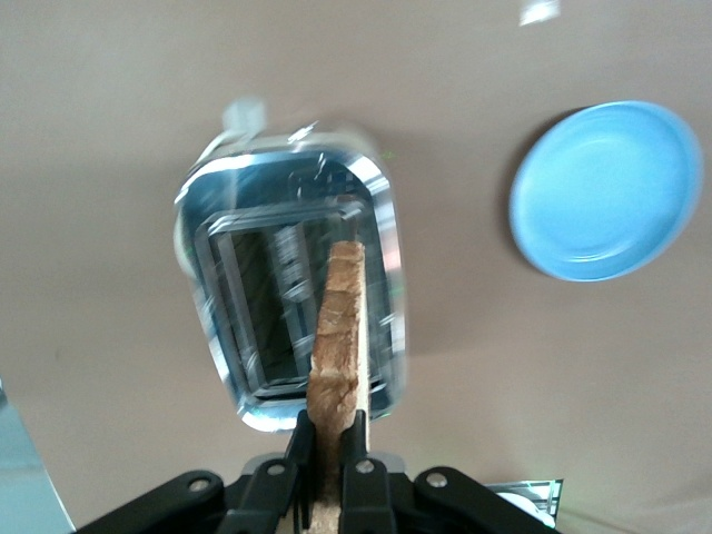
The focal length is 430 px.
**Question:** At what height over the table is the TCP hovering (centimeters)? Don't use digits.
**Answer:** Thirty-five centimetres

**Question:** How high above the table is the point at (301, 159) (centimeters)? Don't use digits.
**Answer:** Eighteen centimetres

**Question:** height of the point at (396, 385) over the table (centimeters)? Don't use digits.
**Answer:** Eighteen centimetres

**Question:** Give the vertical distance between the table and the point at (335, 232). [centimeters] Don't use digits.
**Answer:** Eighteen centimetres

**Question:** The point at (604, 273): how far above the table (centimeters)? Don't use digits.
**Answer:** Two centimetres

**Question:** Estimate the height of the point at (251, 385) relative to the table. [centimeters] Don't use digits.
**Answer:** Eighteen centimetres

